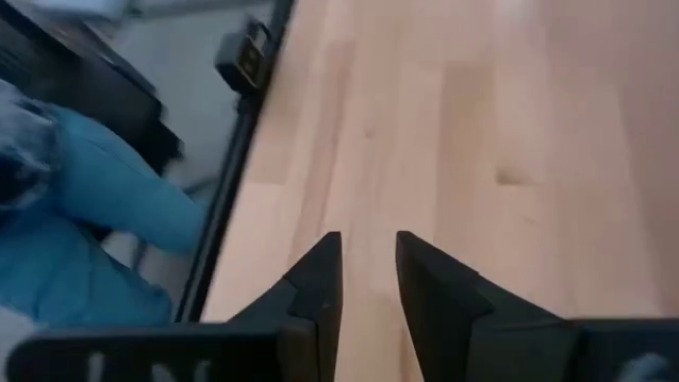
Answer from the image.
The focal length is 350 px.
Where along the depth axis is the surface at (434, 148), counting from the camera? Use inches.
12.5in

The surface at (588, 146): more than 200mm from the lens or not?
yes

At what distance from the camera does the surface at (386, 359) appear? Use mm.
252mm

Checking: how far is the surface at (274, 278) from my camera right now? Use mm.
300mm

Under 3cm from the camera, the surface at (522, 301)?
no

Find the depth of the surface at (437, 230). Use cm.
28.4cm

